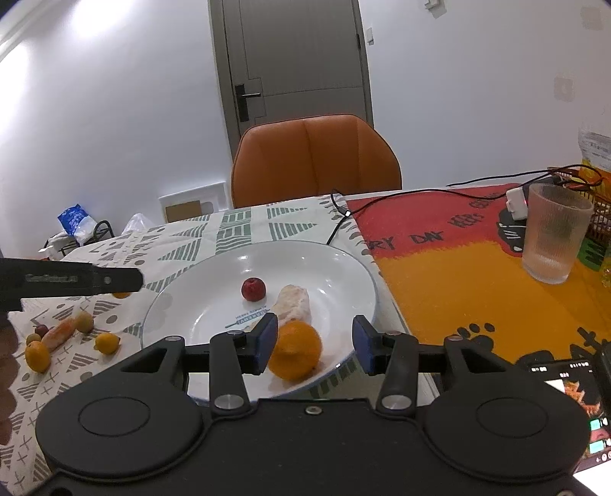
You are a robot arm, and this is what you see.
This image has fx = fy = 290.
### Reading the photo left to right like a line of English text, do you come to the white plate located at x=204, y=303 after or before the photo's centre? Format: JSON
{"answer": "before"}

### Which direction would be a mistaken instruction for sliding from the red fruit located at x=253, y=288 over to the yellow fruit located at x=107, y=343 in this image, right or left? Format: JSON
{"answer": "right"}

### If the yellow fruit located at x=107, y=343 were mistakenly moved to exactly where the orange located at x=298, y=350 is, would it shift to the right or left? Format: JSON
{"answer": "right"}

